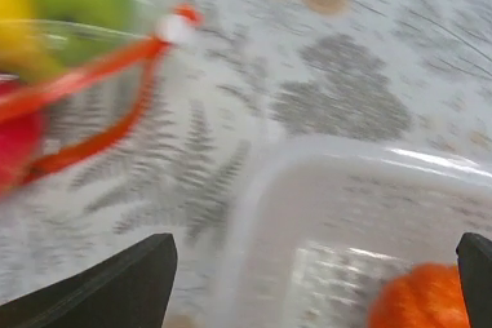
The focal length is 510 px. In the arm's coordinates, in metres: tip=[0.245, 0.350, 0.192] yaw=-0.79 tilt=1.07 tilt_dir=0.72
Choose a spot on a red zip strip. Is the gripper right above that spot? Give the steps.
Red zip strip: at (62, 92)
Where the gripper would land: (284, 265)
Offset right in the image ~ -0.123 m
Offset up in the image ~ 0.089 m
Image right, in the arm's axes = (cos(yaw), sin(yaw)) = (cos(-0.79), sin(-0.79)) = (0.704, -0.710)
Image up, in the arm's axes = (-sin(yaw), cos(yaw)) = (0.710, 0.704)
Move = offset right * image right + offset up * image up = -0.123 * (0.704, -0.710) + 0.089 * (0.710, 0.704) = (-0.023, 0.150) m
Target = tip + move = (0.245, 0.350) + (-0.023, 0.150) = (0.222, 0.500) m
Distance to move = sqrt((-0.023)**2 + 0.150**2) = 0.152 m
Lined up (within 0.02 m)? 0.152 >= 0.02, so no
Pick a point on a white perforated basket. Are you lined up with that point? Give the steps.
White perforated basket: at (295, 177)
Where the gripper would land: (284, 265)
Offset right in the image ~ 0.001 m
Offset up in the image ~ 0.040 m
Image right, in the arm's axes = (cos(yaw), sin(yaw)) = (cos(-0.79), sin(-0.79)) = (0.704, -0.710)
Image up, in the arm's axes = (-sin(yaw), cos(yaw)) = (0.710, 0.704)
Move = offset right * image right + offset up * image up = 0.001 * (0.704, -0.710) + 0.040 * (0.710, 0.704) = (0.029, 0.027) m
Target = tip + move = (0.245, 0.350) + (0.029, 0.027) = (0.274, 0.377) m
Distance to move = sqrt(0.029**2 + 0.027**2) = 0.040 m
Lined up (within 0.02 m)? 0.040 >= 0.02, so no
